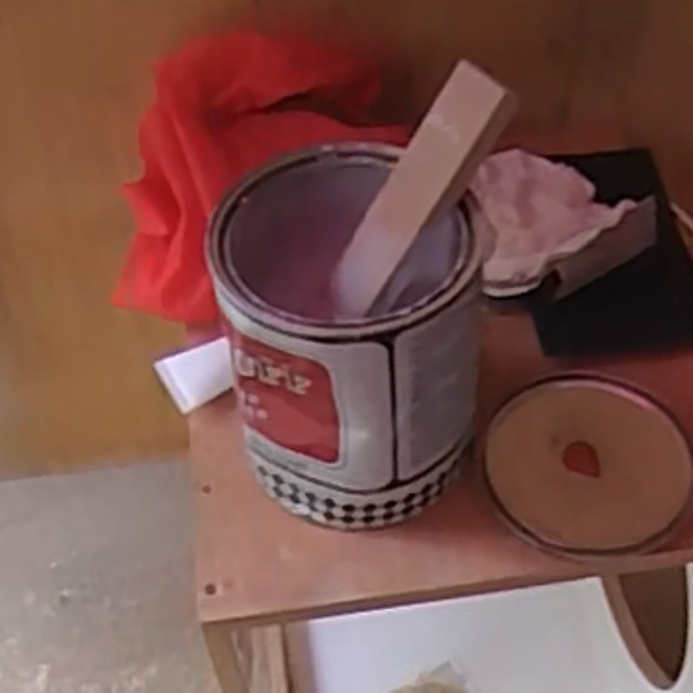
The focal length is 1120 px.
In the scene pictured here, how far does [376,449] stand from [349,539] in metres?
0.095

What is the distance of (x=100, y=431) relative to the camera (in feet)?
3.842

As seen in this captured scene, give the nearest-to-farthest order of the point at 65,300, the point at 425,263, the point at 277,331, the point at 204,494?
the point at 277,331 → the point at 425,263 → the point at 204,494 → the point at 65,300

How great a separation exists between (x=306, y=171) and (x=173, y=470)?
33.94 inches

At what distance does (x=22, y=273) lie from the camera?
1.083 meters

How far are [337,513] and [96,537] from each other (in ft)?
2.920

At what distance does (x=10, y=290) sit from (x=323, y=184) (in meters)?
0.471

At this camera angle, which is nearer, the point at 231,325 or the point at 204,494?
the point at 231,325

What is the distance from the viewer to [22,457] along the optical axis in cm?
122.4

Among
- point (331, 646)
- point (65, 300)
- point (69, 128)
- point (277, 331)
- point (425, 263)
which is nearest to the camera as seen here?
point (277, 331)

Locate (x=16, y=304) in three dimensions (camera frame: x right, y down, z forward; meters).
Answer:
(-0.325, -0.042, 1.102)

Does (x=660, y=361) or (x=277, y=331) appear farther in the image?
(x=660, y=361)

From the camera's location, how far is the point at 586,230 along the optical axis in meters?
0.877

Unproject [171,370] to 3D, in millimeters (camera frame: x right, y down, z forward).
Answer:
(-134, 19, 855)

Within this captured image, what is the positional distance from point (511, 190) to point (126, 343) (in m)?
0.413

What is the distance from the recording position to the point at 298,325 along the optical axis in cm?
64.1

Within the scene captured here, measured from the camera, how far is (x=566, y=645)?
121.8 centimetres

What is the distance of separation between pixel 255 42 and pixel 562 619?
69.0 cm

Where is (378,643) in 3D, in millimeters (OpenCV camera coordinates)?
(37, 334, 1269)

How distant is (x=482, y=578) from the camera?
74.6cm

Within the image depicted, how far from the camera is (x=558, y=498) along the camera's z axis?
777 mm

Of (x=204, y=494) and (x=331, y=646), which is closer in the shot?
(x=204, y=494)

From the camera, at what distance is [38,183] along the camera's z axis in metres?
1.019
